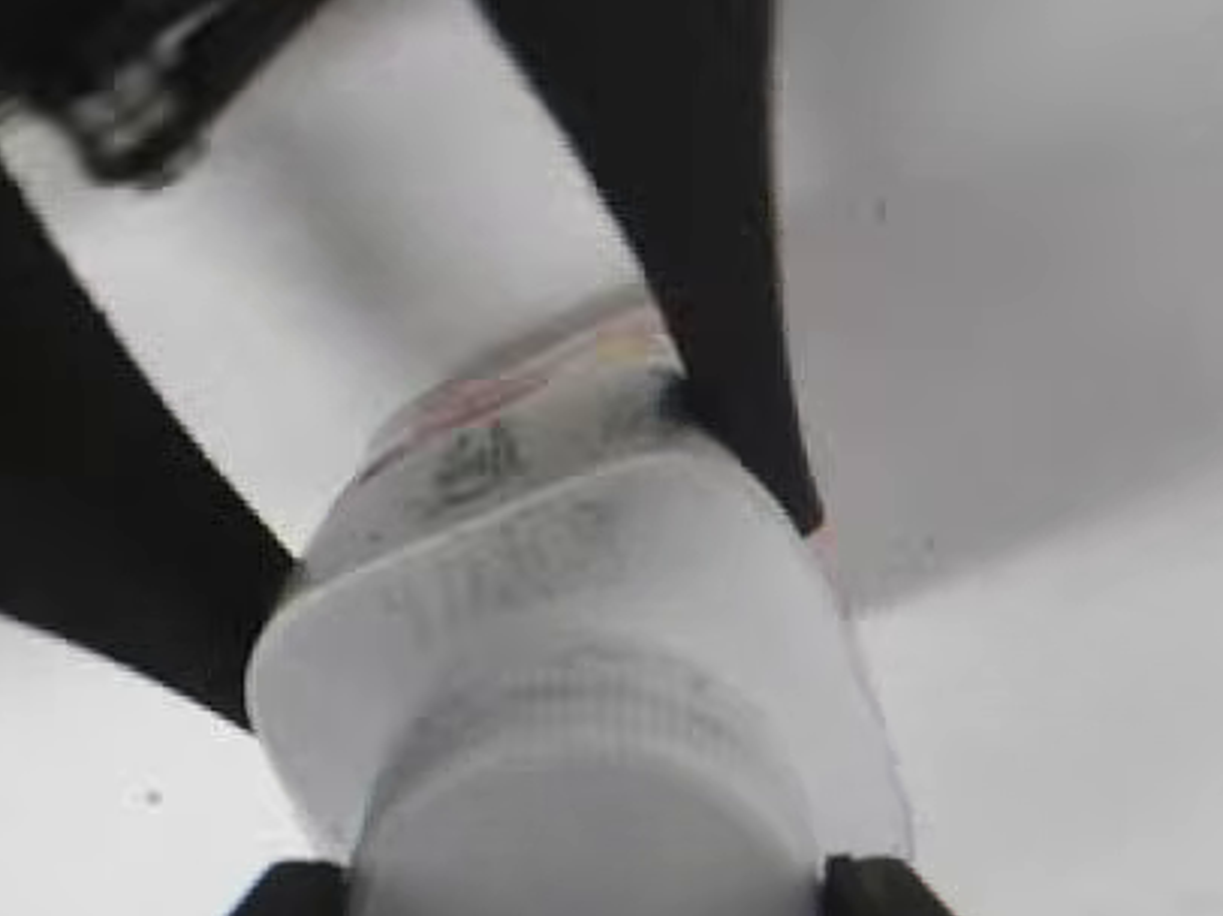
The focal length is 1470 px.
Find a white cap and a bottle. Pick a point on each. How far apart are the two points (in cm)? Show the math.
White cap: at (585, 905), depth ≈ 10.8 cm
Bottle: at (558, 700), depth ≈ 11.3 cm
Offset in the image plane ≈ 1.5 cm
Depth offset = 11.3 − 10.8 = 0.5 cm
Straight-line distance = √(offset in the image plane² + depth offset²) = √(1.5² + 0.5²) = 1.6 cm
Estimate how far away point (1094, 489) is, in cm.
23.0
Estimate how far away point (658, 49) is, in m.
0.107
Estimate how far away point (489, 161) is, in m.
0.215
